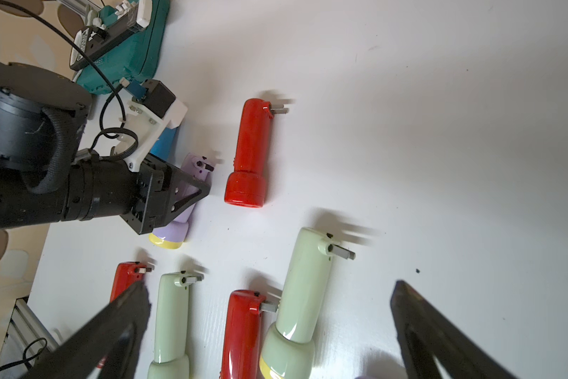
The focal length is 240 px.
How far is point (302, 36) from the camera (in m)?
0.310
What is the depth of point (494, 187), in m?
0.183
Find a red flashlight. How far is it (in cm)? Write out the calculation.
Position in the image: (246, 185)
Edges: (240, 205), (267, 101)
Apparent size = √((267 - 240)² + (205 - 101)²) = 107 px
Physical size ≈ 11.9 cm
Depth = focal length · physical size / apparent size = 240 · 11.9 / 107 = 26.7 cm
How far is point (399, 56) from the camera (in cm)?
24.1
